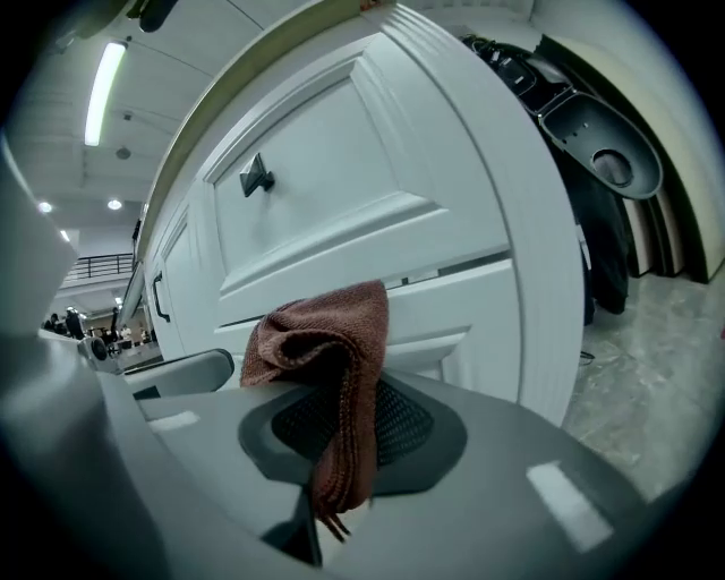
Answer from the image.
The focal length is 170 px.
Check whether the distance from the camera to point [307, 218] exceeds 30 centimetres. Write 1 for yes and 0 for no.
0
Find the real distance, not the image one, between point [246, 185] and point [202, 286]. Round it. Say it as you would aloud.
sixteen centimetres
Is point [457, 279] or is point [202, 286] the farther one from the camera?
point [202, 286]
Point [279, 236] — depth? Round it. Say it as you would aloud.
thirteen centimetres
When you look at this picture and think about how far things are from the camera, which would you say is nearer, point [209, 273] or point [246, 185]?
point [246, 185]
